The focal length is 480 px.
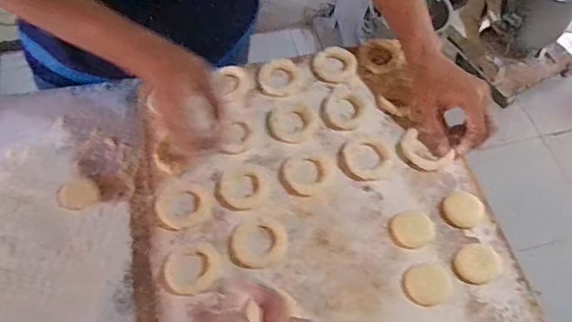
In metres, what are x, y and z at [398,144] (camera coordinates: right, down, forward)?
(0.155, -0.022, 0.653)

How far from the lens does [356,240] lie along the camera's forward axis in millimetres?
584

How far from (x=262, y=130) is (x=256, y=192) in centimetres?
9.7

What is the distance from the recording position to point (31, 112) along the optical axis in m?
0.712

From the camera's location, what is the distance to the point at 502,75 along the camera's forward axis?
1933mm

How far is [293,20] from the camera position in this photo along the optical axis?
205.9 cm

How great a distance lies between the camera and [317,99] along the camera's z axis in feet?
2.272

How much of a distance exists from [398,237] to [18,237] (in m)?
0.470

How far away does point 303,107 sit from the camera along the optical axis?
684 millimetres

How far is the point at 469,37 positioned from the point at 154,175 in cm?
172.0

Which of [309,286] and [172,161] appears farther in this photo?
[172,161]

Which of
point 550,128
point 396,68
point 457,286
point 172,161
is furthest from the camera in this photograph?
point 550,128

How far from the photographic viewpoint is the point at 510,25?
1817 millimetres

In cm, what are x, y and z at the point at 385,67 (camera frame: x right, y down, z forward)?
(15.2, -14.2, 72.4)

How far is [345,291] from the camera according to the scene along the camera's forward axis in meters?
0.551

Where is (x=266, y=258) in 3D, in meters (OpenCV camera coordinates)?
(-0.024, 0.116, 0.564)

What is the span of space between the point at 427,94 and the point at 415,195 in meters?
0.142

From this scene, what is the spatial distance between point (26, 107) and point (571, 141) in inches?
71.10

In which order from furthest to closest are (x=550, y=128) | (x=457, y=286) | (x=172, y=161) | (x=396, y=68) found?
(x=550, y=128), (x=396, y=68), (x=172, y=161), (x=457, y=286)

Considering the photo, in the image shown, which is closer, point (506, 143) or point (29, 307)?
point (29, 307)

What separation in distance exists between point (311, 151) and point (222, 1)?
27.0 centimetres

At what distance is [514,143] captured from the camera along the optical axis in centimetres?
187.6
